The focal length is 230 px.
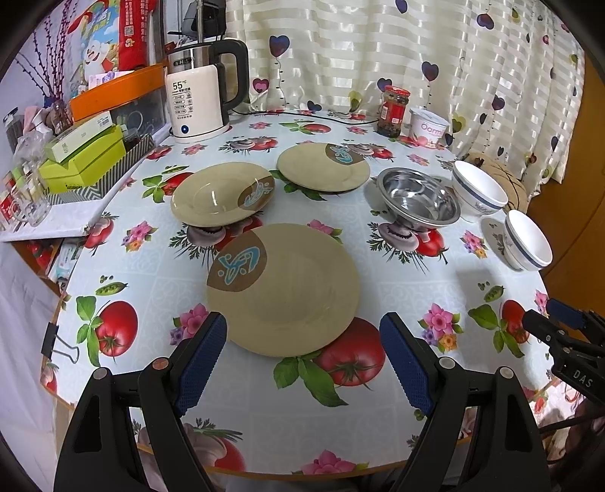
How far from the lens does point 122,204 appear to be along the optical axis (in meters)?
0.302

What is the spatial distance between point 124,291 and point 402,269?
32.1 cm

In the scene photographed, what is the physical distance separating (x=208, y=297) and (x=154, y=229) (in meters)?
0.152

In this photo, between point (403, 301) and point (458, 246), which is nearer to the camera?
point (403, 301)

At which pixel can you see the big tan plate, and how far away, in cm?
(284,289), 22.2 cm

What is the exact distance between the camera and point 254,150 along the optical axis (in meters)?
0.408

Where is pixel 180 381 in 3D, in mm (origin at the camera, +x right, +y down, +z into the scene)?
(-41, 43, 62)

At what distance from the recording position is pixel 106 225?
272 mm

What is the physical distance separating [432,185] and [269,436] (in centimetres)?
37.4

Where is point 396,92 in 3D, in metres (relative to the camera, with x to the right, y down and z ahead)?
(0.220, -0.374, 0.409)

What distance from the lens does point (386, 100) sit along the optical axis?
0.442m

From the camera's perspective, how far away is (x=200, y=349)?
8.0 cm

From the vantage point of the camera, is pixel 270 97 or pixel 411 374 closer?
pixel 411 374

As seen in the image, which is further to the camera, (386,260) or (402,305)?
(386,260)

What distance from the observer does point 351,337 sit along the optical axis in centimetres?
19.7

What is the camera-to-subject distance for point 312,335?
189 millimetres

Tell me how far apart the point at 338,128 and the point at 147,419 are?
1.992 feet

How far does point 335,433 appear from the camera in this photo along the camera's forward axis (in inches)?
5.59
